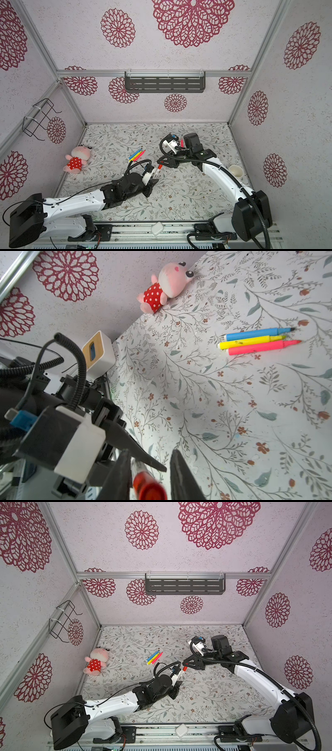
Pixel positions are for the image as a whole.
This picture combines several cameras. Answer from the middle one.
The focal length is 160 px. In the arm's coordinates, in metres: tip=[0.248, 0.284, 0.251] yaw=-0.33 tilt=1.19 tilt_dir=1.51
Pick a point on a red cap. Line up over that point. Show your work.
Red cap: at (152, 494)
Where the gripper would land: (228, 479)
Error right in the picture ≈ 0.000 m
Error up in the picture ≈ -0.017 m
Picture right, in the arm's axes = (cos(yaw), sin(yaw)) = (cos(-0.33), sin(-0.33)) = (0.946, -0.324)
Picture up, in the arm's axes = (-sin(yaw), cos(yaw)) = (0.324, 0.946)
Move = error right × picture right + error up × picture up = 0.000 × (0.946, -0.324) + (-0.017) × (0.324, 0.946) = (-0.006, -0.016) m
Target = tip + move = (0.248, 0.284) + (-0.006, -0.016) = (0.242, 0.268) m
Length of the move = √((-0.006)² + (-0.016)²) = 0.017 m
Lined up already (within 0.02 m)? 0.017 < 0.02, so yes
